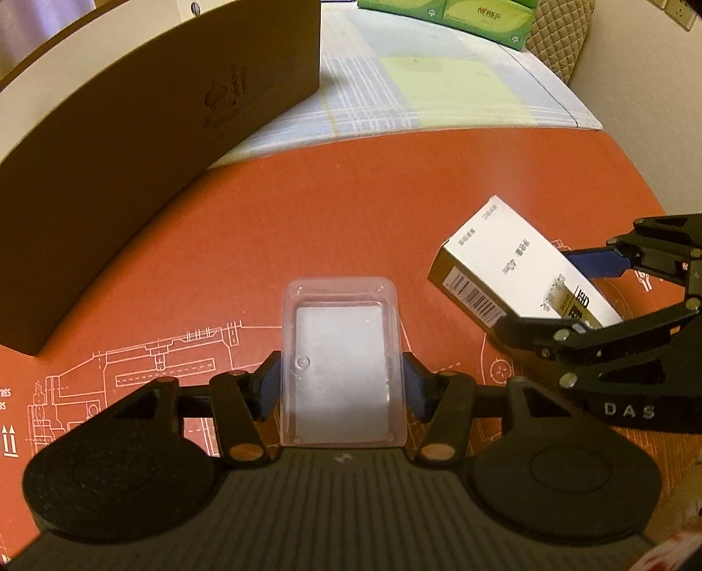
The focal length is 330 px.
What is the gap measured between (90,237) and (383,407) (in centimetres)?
19.8

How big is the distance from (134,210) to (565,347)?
25.5 centimetres

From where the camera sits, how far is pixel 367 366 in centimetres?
13.9

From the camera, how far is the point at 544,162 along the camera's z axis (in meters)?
0.251

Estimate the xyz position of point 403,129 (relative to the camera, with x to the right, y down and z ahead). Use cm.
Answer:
(5.2, -12.5, 25.3)

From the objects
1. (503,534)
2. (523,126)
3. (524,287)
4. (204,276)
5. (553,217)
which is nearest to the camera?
(503,534)

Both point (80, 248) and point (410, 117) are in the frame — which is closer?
point (80, 248)

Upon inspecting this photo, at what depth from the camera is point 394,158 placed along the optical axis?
9.36 inches

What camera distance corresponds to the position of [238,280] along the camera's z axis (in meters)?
0.190

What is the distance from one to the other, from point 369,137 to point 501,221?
0.130 m

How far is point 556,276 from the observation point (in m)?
0.159

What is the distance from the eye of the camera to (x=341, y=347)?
0.469 ft

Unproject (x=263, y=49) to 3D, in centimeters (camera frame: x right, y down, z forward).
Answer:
(-5.6, -16.0, 18.4)

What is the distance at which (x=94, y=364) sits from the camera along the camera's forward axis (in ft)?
0.524

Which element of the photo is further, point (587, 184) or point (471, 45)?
point (471, 45)

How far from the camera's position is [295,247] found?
20.2 cm

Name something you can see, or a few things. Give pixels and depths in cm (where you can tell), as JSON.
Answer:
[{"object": "wall", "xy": [649, 88]}, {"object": "orange mat", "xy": [308, 220], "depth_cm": 21.1}, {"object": "carton", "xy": [517, 272], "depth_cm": 15.9}, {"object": "clear plastic case", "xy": [340, 352]}]

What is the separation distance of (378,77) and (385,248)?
0.203 meters
